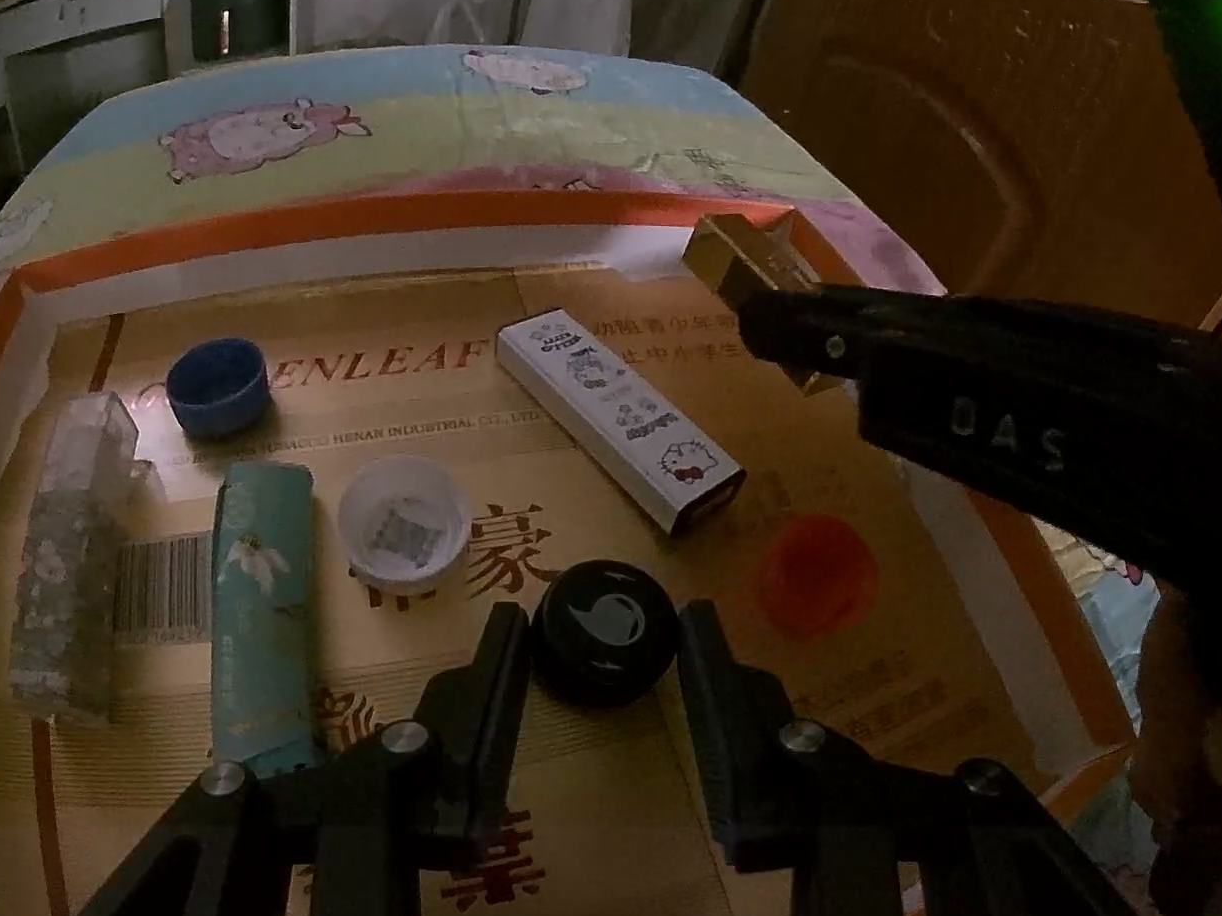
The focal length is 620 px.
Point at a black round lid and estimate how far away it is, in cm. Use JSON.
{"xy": [604, 648], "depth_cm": 11.3}
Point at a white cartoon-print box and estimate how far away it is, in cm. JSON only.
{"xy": [619, 423], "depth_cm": 15.4}
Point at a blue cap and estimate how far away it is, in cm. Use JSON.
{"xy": [219, 388], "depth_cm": 14.7}
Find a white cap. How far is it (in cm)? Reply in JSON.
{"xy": [404, 518], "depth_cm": 12.9}
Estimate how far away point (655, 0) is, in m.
1.218
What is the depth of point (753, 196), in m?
0.303
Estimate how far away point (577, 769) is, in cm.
11.5
